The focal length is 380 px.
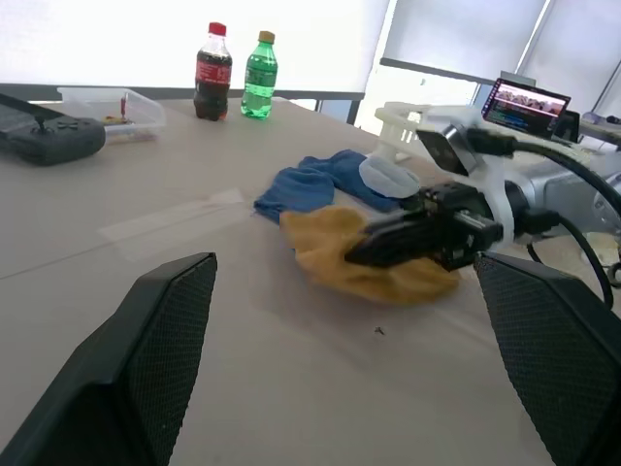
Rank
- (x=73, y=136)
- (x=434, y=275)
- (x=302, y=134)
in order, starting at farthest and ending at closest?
(x=302, y=134)
(x=73, y=136)
(x=434, y=275)

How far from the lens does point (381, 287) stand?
31.5 centimetres

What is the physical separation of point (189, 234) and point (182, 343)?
29.2 centimetres

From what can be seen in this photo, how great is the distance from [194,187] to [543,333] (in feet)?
1.382

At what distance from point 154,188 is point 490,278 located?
0.398 meters

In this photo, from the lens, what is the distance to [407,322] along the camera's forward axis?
30.2cm

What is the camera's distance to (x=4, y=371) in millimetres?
198

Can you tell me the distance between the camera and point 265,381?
0.228 metres

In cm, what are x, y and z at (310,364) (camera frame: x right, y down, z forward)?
(-0.1, 8.3, 24.7)

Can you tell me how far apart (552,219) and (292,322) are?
8.53 inches

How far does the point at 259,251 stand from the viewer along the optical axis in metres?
0.354

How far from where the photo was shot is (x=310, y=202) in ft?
1.487

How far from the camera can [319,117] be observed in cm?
89.9

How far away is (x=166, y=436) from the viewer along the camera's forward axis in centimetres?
7.0

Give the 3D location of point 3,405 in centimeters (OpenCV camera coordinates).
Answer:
(-14.9, 8.2, 18.3)

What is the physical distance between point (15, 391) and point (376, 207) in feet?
1.341

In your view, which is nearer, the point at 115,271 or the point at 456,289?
the point at 115,271

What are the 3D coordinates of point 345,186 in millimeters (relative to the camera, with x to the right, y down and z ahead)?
(48, -69, 536)

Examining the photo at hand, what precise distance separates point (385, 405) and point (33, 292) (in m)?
0.239

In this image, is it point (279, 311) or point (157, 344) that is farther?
point (279, 311)

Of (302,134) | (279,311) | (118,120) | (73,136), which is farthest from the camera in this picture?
(302,134)

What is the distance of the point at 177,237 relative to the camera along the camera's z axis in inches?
13.73

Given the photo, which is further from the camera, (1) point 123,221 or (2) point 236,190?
(2) point 236,190
